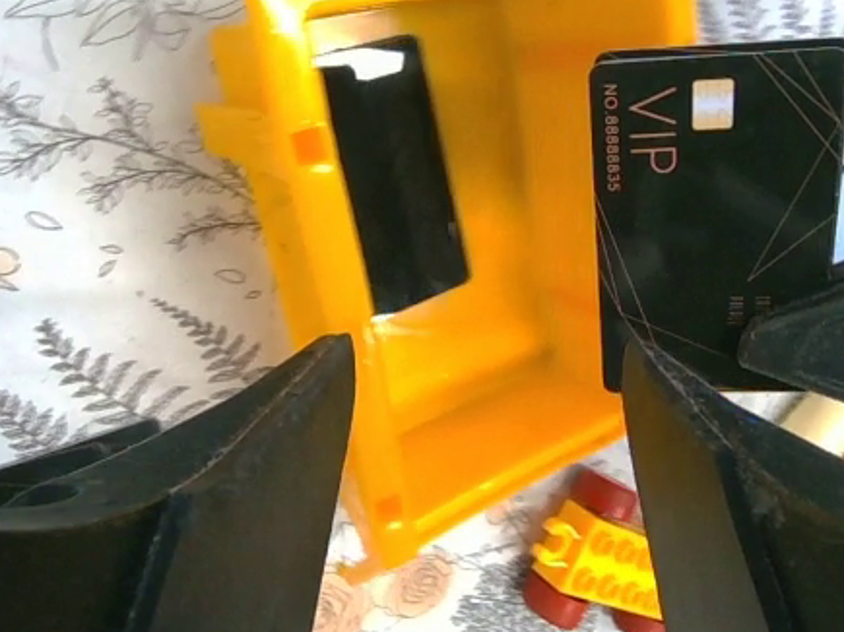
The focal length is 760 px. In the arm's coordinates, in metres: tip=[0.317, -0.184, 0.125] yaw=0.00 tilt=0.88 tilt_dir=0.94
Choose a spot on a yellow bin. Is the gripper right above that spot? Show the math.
Yellow bin: pixel (482, 398)
Where the gripper would land: (286, 262)
Gap right in the image ≈ 0.069 m
Gap up in the image ≈ -0.058 m
Image right, in the arm's axes = (cos(yaw), sin(yaw)) = (cos(0.00), sin(0.00)) = (1.000, 0.000)
Image up, in the arm's axes = (-sin(yaw), cos(yaw)) = (0.000, 1.000)
Move = gap right × image right + gap up × image up = 0.069 × (1.000, 0.000) + (-0.058) × (0.000, 1.000) = (0.069, -0.058) m
Target = tip + move = (0.317, -0.184) + (0.069, -0.058) = (0.386, -0.242) m
Length of the move = √(0.069² + (-0.058)²) = 0.090 m
Lined up (within 0.02 m)? 0.090 ≥ 0.02, so no
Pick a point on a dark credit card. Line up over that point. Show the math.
Dark credit card: pixel (714, 140)
Where the gripper would land: (286, 262)
Gap right in the image ≈ 0.057 m
Gap up in the image ≈ 0.041 m
Image right, in the arm's axes = (cos(yaw), sin(yaw)) = (cos(0.00), sin(0.00)) = (1.000, 0.000)
Image up, in the arm's axes = (-sin(yaw), cos(yaw)) = (0.000, 1.000)
Move = gap right × image right + gap up × image up = 0.057 × (1.000, 0.000) + 0.041 × (0.000, 1.000) = (0.057, 0.041) m
Target = tip + move = (0.317, -0.184) + (0.057, 0.041) = (0.374, -0.143) m
Length of the move = √(0.057² + 0.041²) = 0.070 m
Already lined up (within 0.02 m)? 0.070 ≥ 0.02, so no
